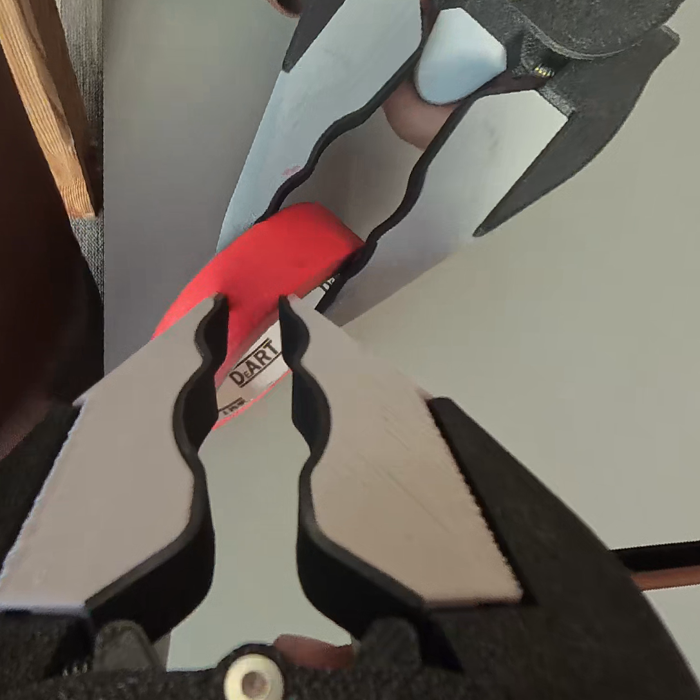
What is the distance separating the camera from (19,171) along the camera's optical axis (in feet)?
0.62

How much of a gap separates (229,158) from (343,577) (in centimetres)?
23.8

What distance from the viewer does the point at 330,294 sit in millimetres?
174

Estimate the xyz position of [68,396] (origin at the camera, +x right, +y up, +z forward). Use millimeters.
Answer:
(-151, -24, 253)

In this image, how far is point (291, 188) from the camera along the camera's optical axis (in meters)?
0.17

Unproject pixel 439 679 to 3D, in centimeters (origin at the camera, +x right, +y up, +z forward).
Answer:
(0.8, -3.3, 5.5)

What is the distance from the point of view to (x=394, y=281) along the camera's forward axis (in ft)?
0.57

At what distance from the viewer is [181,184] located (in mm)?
248

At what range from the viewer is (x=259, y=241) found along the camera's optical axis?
6.05 inches

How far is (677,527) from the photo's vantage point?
30.1 centimetres

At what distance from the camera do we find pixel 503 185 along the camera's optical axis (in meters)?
0.17

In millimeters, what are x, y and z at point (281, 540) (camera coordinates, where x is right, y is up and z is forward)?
(-33, -85, 230)

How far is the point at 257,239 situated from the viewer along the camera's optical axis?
154 mm
